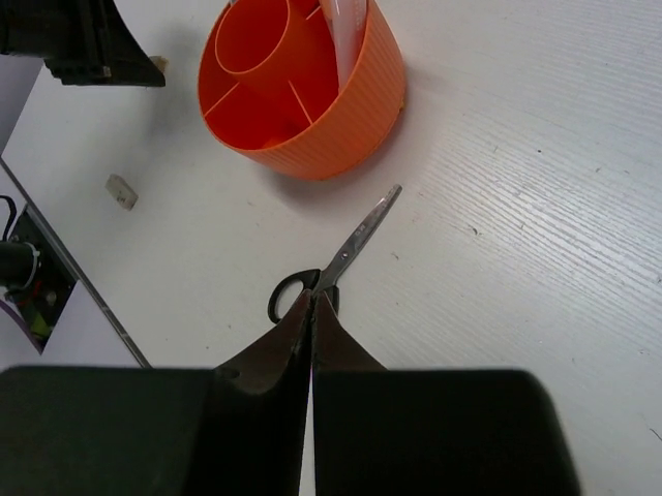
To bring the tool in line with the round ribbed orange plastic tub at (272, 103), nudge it left.
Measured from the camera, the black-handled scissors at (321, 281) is thirteen inches away.
